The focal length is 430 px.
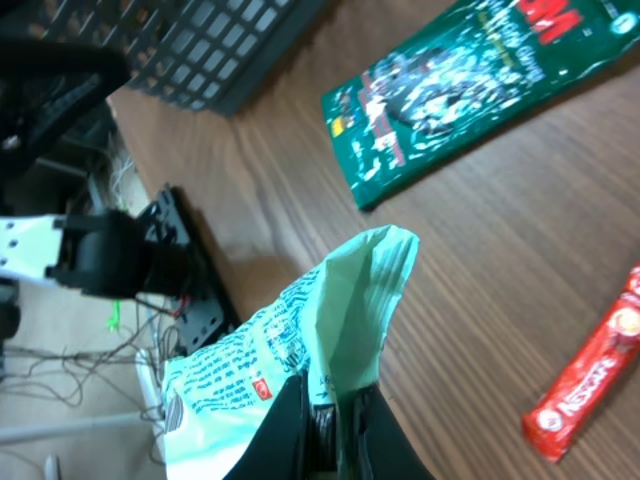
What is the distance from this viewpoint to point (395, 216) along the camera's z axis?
39.8 cm

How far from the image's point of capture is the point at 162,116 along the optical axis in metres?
0.694

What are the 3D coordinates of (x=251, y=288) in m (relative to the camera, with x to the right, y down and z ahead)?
(-0.077, 0.055, 0.492)

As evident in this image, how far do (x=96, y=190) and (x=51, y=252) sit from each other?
7.886ft

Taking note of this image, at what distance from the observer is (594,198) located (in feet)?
0.993

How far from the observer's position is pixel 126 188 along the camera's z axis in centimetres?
234.9

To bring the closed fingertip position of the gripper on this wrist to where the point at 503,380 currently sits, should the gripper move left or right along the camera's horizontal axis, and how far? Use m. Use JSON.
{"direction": "right", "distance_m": 0.133}

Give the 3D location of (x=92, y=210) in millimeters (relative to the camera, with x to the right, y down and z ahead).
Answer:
(-1305, -173, 2514)

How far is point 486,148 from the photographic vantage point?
359mm

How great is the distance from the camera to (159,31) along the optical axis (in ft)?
1.451

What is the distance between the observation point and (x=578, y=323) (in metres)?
0.293

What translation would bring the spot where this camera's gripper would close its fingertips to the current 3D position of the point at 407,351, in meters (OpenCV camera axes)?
(0.072, 0.060, 0.270)

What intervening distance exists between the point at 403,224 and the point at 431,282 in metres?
0.060

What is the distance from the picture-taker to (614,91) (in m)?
0.308

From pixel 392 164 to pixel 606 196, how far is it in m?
0.171

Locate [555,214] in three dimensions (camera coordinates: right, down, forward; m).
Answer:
(0.176, -0.019, 0.316)

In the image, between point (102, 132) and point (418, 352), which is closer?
point (418, 352)

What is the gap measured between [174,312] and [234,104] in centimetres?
27.4

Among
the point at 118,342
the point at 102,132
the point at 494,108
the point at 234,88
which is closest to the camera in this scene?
the point at 494,108

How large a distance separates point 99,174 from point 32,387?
129.5 cm

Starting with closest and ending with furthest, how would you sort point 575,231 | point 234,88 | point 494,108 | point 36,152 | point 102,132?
point 36,152 → point 575,231 → point 494,108 → point 234,88 → point 102,132

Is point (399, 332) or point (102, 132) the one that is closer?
point (399, 332)

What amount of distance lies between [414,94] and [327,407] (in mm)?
365

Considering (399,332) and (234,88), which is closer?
(399,332)

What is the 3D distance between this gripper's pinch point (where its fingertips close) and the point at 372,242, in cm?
3.7

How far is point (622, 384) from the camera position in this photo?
0.271 metres

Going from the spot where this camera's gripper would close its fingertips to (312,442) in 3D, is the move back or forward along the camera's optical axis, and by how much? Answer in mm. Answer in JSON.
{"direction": "back", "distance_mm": 18}
